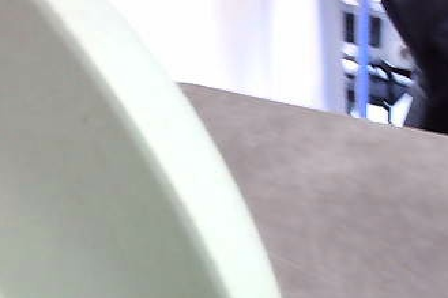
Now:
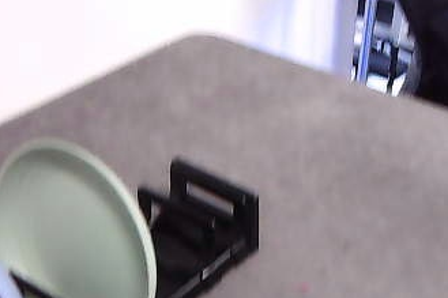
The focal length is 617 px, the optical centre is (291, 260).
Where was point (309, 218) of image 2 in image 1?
out of view
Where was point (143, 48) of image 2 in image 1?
hidden
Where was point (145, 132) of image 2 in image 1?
hidden
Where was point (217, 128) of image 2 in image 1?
hidden
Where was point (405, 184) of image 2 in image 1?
out of view
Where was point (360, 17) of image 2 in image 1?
[347, 40]
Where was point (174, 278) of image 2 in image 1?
out of view
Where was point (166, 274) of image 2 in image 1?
out of view
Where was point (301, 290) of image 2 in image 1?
out of view
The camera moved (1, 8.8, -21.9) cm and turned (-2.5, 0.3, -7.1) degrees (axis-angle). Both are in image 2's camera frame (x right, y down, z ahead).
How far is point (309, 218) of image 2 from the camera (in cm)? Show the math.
In image 1: out of view, so can't triangulate
Estimated depth ≈ 75.0 cm
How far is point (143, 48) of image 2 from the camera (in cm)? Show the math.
In image 1: hidden, so can't triangulate
Estimated depth ≈ 105.9 cm
